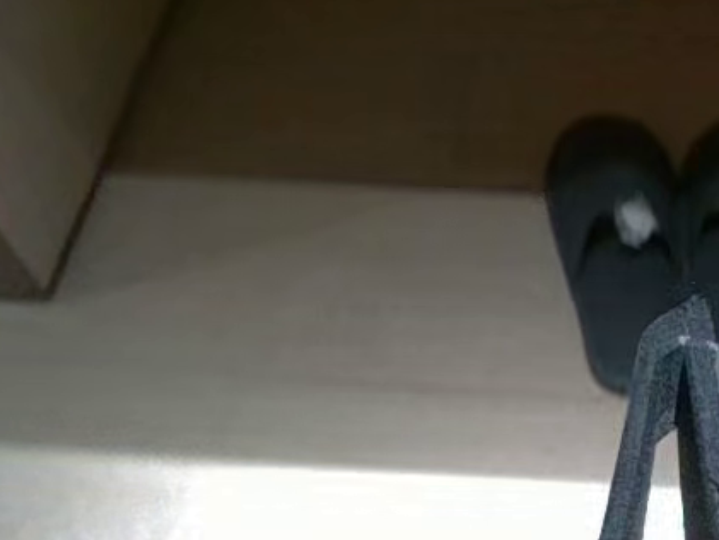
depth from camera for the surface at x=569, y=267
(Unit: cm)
approx. 88.8 cm
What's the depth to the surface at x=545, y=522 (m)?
approx. 0.771 m
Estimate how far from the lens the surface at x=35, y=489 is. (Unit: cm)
approx. 87.9 cm
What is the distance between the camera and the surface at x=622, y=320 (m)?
approx. 0.819 m
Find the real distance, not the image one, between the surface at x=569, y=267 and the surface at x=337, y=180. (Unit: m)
approx. 0.224 m
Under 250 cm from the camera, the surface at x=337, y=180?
yes
